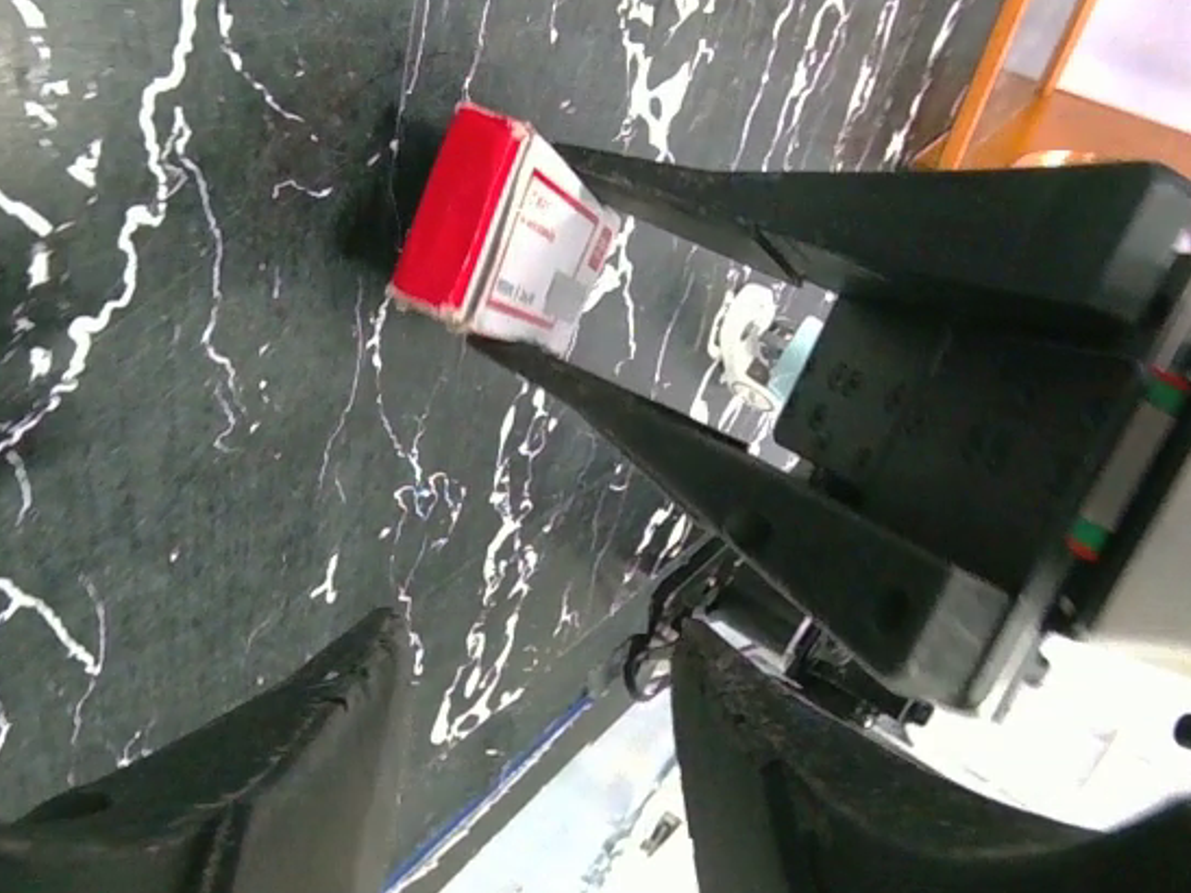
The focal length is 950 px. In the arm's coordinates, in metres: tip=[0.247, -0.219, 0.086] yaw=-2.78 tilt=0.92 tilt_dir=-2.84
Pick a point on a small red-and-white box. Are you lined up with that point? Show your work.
Small red-and-white box: pixel (512, 229)
Spot straight below the gripper: (227, 421)
Error right in the picture ≈ 0.053 m
Error up in the picture ≈ 0.023 m
Picture right, in the arm's axes = (cos(yaw), sin(yaw)) = (cos(-2.78), sin(-2.78)) = (-0.935, -0.354)
Picture up, in the arm's axes = (-sin(yaw), cos(yaw)) = (0.354, -0.935)
Move = error right * picture right + error up * picture up = 0.053 * (-0.935, -0.354) + 0.023 * (0.354, -0.935) = (-0.041, -0.040) m
New position = tip + move = (0.247, -0.219) + (-0.041, -0.040) = (0.206, -0.259) m
Distance to move = sqrt((-0.041)^2 + (-0.040)^2) = 0.057 m
Lined up (within 0.02 m)? 0.057 >= 0.02, so no
